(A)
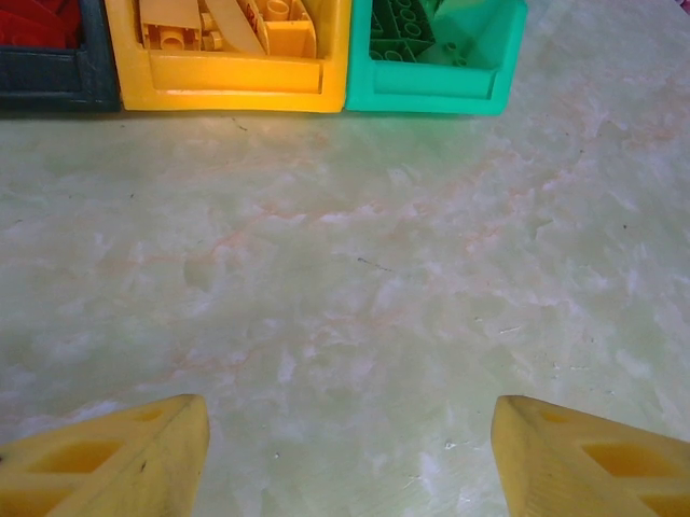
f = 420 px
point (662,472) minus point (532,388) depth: -17.7 cm
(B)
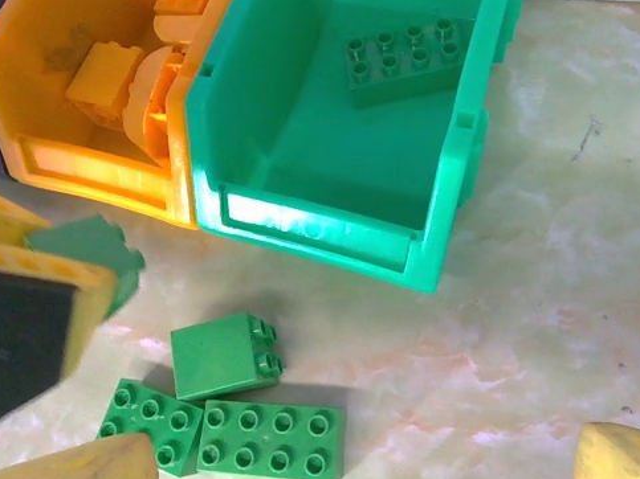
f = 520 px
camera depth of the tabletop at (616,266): 23.6 cm
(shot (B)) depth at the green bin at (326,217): 22.9 cm
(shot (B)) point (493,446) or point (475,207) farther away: point (475,207)
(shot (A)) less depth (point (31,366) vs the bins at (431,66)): point (31,366)
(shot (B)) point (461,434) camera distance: 22.8 cm
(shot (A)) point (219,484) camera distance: 17.8 cm
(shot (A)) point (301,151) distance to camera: 26.8 cm
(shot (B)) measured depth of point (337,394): 24.8 cm
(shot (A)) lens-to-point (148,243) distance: 21.5 cm
